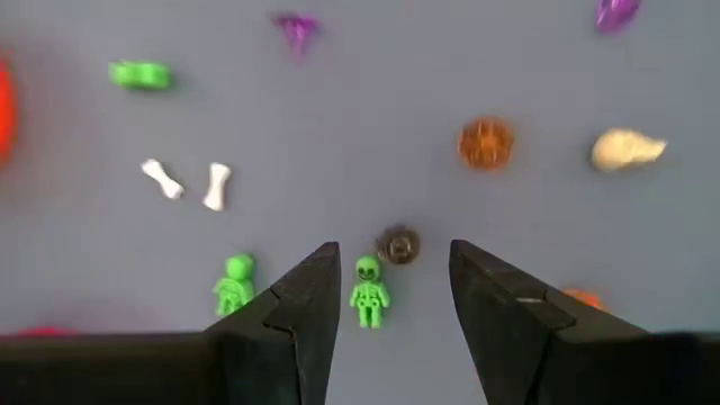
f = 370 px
What's the distance between the gripper's fingertips and the green skeleton at x=371, y=297? Reply in plain English.
=> About 7.3 cm.
My fingers need to get to the white bone at x=151, y=168. Left or right, up or down, forward or back, by how much each? Reply in plain English.
=> The white bone at x=151, y=168 is 12.9 cm to the left, 0.0 cm up and 10.6 cm forward.
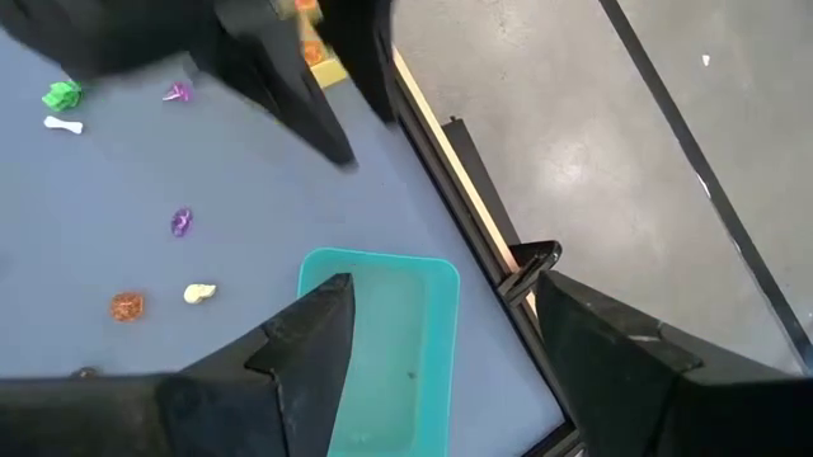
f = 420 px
What's the distance between the gripper's fingertips and the teal tray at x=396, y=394? Reply in plain English.
=> About 30.2 cm.
